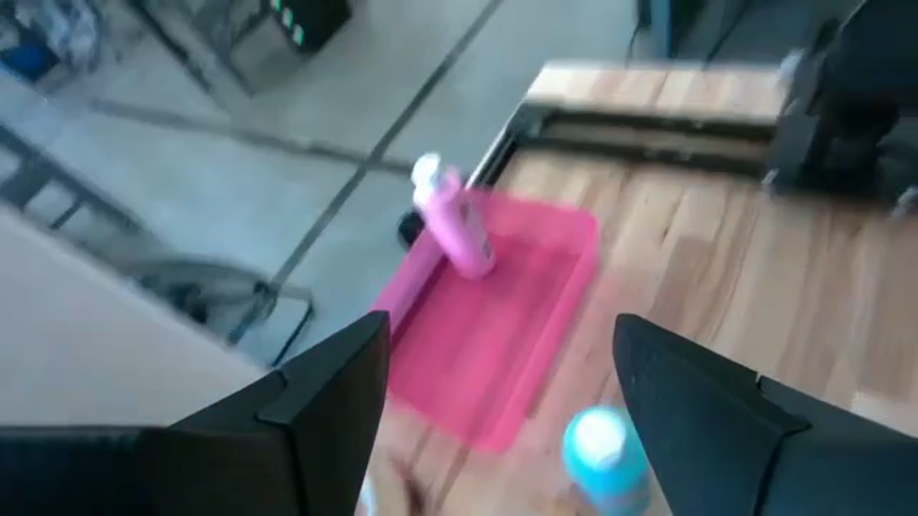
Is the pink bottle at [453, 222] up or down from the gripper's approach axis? down
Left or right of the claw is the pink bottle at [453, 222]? left
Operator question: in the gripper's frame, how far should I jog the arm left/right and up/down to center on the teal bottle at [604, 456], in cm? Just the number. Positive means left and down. [-6.8, 13.2]
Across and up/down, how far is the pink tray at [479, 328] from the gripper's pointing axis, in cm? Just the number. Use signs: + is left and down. [-0.8, 19.1]
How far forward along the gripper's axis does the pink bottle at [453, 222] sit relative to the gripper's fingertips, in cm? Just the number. 36.7
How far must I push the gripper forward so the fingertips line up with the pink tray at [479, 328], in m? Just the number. 0.365
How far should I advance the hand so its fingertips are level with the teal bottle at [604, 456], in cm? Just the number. 10.6
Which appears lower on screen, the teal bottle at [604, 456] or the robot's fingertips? the teal bottle at [604, 456]
